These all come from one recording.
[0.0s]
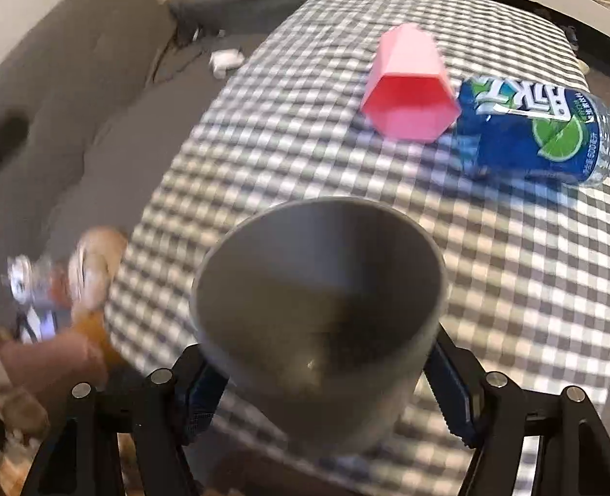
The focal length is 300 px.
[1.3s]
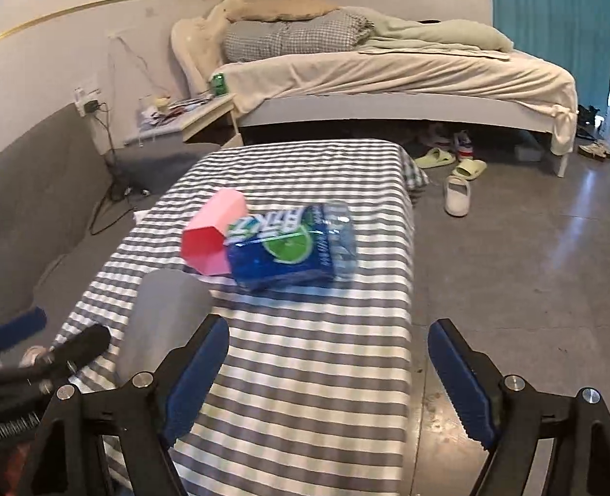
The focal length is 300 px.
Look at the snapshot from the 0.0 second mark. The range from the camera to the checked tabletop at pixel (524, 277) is 14.6 cm.
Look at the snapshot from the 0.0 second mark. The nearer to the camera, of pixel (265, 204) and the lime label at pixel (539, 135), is the lime label at pixel (539, 135).
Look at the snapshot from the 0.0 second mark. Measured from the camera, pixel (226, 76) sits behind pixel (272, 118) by 39.4 cm.
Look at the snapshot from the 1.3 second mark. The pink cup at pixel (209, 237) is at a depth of 28.7 cm.
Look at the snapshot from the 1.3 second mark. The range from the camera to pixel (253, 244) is 24.7 cm.
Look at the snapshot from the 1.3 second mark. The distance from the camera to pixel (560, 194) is 109.4 cm.
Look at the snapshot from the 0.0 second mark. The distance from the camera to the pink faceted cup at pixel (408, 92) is 16.8 cm.
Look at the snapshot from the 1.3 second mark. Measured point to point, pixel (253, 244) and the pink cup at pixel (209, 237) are 6.6 cm apart.
